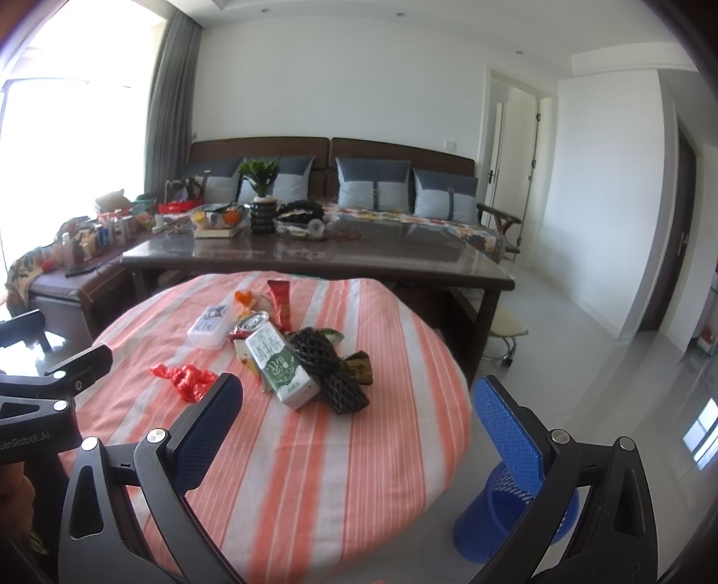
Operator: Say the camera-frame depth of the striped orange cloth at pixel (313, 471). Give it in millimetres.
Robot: 252 mm
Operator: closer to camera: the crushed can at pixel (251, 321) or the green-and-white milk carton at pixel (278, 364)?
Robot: the green-and-white milk carton
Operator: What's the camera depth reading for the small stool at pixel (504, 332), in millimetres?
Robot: 1004 mm
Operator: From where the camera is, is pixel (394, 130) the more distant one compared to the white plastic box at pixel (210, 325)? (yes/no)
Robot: yes
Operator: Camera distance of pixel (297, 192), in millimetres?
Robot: 1965 mm
